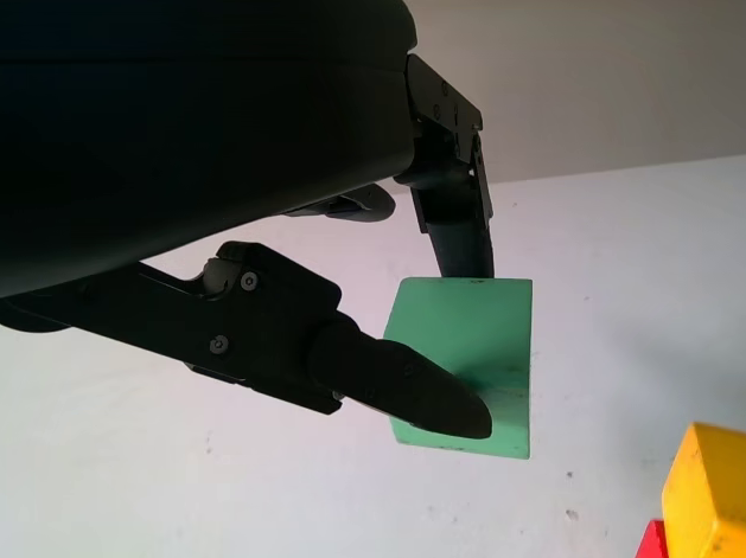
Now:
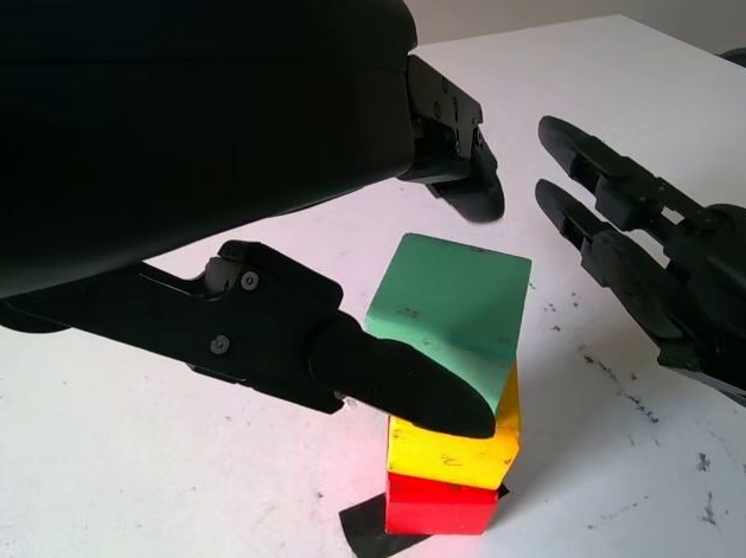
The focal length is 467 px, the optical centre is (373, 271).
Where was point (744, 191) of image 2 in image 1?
out of view
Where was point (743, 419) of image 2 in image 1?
out of view
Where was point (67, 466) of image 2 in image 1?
[241, 537]
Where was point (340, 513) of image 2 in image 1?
out of view
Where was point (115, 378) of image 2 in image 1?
[288, 453]
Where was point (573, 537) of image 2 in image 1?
out of view
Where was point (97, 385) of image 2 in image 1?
[271, 458]
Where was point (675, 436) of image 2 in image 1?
out of view
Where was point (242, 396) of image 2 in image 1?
[420, 489]
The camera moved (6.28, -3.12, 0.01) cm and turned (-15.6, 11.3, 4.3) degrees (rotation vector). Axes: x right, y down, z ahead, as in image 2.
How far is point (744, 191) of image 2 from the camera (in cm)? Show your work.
Match in image 1: out of view, so can't triangulate
Depth by eye ≈ 47.1 cm
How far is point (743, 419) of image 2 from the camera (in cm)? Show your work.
Match in image 1: out of view, so can't triangulate
Depth by eye ≈ 29.7 cm
